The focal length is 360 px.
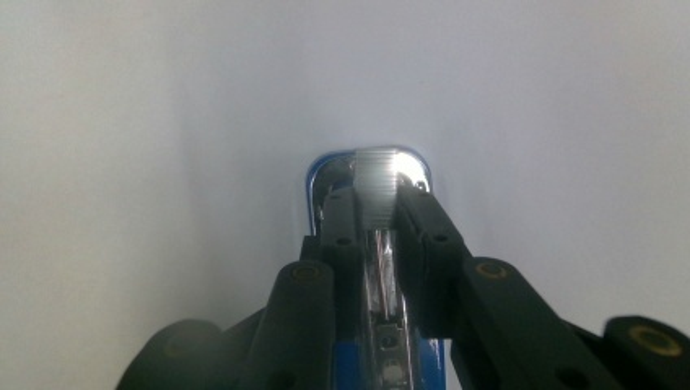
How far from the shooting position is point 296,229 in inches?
6.60

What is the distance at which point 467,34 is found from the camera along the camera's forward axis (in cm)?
16.7

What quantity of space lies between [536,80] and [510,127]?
2.6cm

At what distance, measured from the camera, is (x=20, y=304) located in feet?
0.558

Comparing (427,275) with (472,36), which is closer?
(427,275)

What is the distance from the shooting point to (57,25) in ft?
0.565

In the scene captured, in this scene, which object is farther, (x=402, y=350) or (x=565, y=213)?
(x=565, y=213)

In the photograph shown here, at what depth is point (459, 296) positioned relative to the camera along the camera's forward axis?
0.070m

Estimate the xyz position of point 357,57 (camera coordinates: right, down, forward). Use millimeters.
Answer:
(6, -65, 168)

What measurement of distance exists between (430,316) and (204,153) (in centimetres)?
13.5

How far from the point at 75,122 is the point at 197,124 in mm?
60

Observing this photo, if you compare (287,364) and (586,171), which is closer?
(287,364)

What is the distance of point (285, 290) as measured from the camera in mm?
65

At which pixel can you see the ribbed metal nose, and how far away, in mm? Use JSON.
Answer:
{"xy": [378, 184], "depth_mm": 102}

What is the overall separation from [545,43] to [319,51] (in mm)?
107

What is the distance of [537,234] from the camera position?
0.165 m

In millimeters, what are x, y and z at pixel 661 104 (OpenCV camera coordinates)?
(148, -42, 164)

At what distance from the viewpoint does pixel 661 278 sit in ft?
0.534
